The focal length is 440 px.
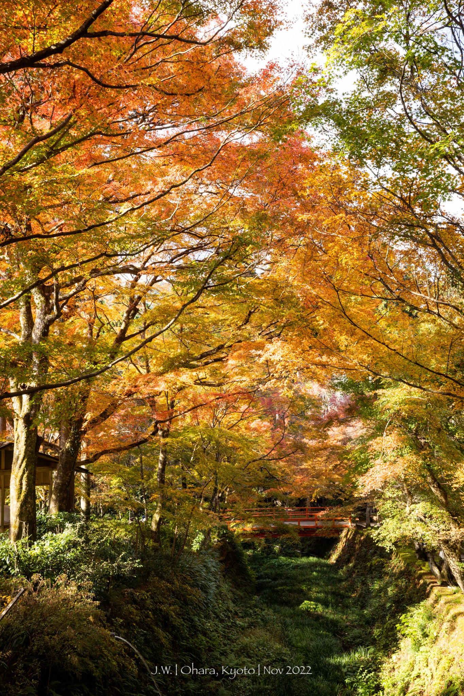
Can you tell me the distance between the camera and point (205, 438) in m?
12.0

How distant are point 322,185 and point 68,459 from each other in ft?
23.8

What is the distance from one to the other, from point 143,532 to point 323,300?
25.3 feet

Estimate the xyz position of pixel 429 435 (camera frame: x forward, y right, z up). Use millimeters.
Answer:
(9117, 4050, -1795)

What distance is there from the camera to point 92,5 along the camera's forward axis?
4.46 m

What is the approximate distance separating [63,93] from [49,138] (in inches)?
21.8

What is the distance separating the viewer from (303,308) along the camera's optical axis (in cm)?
909

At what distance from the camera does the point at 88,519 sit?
32.6 feet

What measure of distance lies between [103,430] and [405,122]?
906 cm

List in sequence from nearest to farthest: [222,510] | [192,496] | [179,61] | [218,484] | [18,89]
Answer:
[18,89], [179,61], [192,496], [218,484], [222,510]

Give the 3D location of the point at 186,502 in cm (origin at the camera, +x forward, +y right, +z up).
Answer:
(1058, -108, -368)

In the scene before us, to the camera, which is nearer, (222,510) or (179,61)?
(179,61)

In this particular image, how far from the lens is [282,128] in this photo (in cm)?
612

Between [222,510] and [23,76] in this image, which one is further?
[222,510]

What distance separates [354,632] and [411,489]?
4204 mm

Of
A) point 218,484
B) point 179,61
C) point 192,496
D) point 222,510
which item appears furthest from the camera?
point 222,510

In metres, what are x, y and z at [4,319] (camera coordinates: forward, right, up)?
(10.34, -5.30, 0.67)

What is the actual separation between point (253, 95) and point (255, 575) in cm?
1631

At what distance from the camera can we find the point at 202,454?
36.9ft

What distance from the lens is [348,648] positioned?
36.6ft

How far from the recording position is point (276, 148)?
7969mm

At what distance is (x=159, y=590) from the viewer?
9242mm
